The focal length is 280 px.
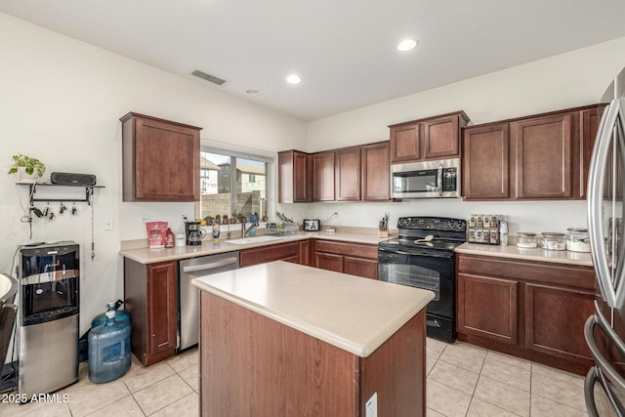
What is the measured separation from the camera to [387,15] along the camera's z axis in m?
2.18

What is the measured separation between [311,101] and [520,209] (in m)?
2.92

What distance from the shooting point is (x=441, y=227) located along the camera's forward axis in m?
3.38

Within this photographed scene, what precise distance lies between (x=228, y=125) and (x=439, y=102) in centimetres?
277

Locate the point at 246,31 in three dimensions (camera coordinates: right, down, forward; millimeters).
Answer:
(-566, -1517, 2373)

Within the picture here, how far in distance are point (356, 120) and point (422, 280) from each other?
261 cm

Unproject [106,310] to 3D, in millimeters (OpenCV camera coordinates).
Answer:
(-1907, 942, 2564)

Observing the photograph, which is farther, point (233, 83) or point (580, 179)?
point (233, 83)

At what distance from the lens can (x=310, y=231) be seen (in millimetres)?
4496

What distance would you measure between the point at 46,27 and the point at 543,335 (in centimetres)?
497

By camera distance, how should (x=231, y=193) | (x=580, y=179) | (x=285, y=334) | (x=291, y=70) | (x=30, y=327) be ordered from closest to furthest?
(x=285, y=334) → (x=30, y=327) → (x=580, y=179) → (x=291, y=70) → (x=231, y=193)

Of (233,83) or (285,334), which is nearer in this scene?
(285,334)

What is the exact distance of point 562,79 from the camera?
9.05 feet

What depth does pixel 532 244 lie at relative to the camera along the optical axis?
8.88ft

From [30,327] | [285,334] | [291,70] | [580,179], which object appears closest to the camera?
[285,334]

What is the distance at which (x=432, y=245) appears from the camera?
3.04 meters

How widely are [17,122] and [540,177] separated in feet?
15.0

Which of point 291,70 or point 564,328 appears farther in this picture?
point 291,70

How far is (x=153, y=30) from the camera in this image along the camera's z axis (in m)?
2.37

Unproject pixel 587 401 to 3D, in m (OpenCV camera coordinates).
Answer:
(1.23, 0.87, 1.24)

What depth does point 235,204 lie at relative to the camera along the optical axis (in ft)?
13.1

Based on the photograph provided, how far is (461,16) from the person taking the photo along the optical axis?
2189mm

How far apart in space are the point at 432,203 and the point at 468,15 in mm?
2014
